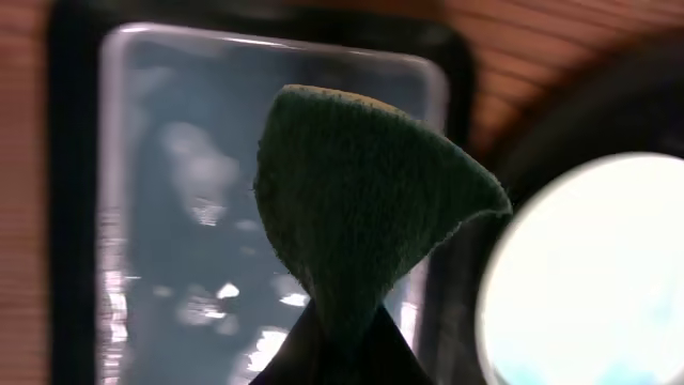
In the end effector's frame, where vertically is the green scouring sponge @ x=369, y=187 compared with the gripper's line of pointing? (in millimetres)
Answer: up: 35 millimetres
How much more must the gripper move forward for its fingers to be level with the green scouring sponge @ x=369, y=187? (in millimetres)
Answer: roughly 8 millimetres
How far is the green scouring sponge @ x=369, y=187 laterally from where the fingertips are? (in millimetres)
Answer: right: 7 millimetres
